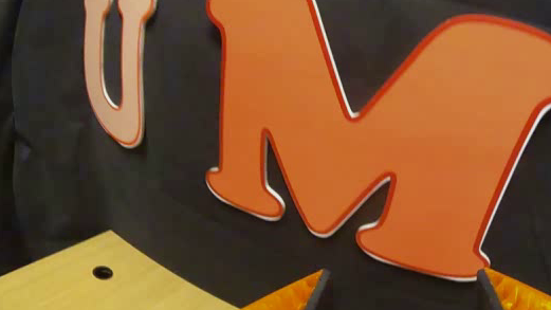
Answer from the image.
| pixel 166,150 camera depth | 46.8 centimetres |
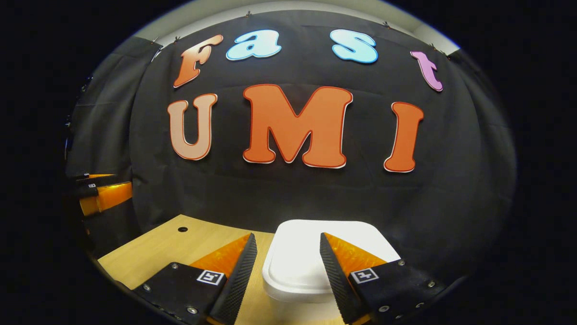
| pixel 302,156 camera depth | 49.0 centimetres |
